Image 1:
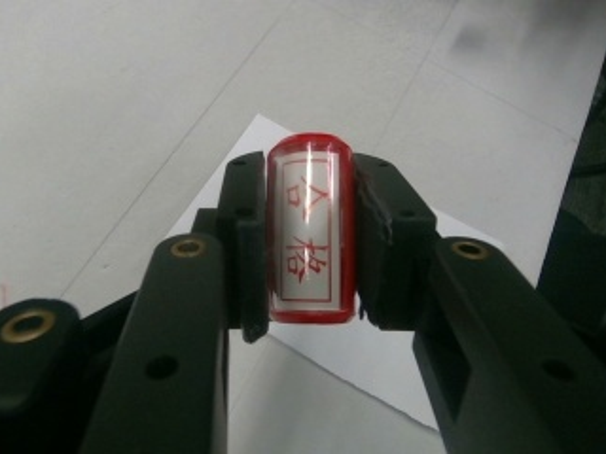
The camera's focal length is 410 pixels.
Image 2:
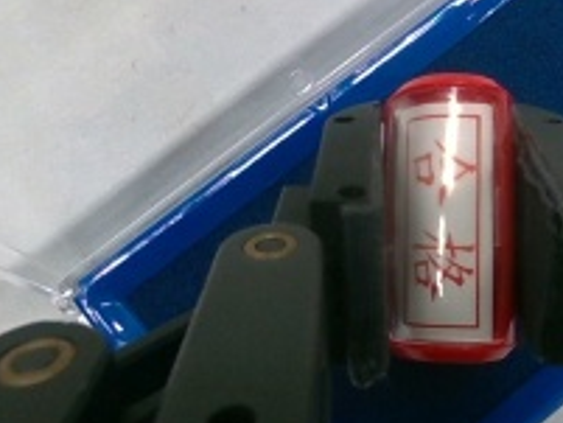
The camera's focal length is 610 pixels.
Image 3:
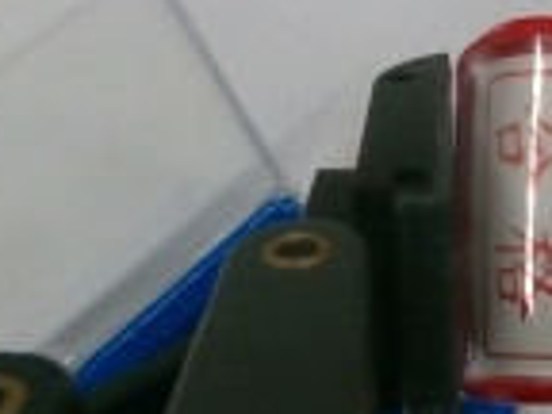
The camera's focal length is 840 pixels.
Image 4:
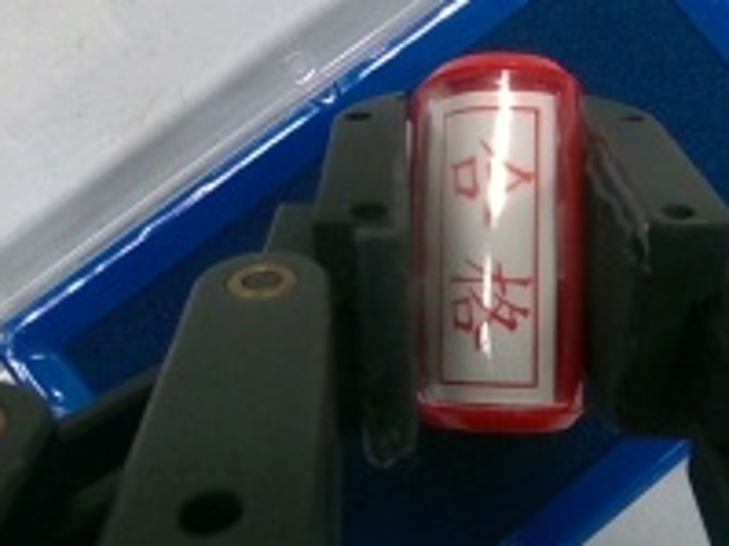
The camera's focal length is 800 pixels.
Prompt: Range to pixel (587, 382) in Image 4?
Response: 100 mm

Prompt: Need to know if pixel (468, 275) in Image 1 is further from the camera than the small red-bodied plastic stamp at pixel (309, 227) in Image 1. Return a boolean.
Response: false

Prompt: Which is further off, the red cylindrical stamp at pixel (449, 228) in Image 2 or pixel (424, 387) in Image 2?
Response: pixel (424, 387) in Image 2

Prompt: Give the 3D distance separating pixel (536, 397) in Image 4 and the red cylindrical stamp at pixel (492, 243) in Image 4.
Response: 20 mm

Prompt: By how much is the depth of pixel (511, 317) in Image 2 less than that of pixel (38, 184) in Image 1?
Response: 99 mm

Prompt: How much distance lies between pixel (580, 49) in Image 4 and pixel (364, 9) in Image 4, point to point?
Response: 42 mm

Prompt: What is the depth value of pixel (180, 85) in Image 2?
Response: 155 mm

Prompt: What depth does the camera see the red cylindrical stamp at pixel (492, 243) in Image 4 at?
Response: 98 mm

